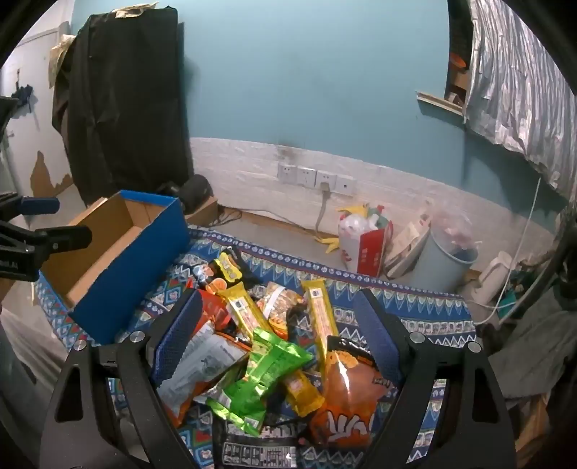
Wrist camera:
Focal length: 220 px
Which of the point at (430, 91) and the point at (282, 154) is at the front, depth-wise? Answer: The point at (430, 91).
Which of the point at (298, 380) and the point at (248, 207) is at the front, depth-wise? Answer: The point at (298, 380).
Which of the point at (232, 204) and the point at (223, 338) is at the front, depth-wise? Answer: The point at (223, 338).
Estimate how far from the lens the point at (406, 101) is. In cm, please. Answer: About 58.0 cm.
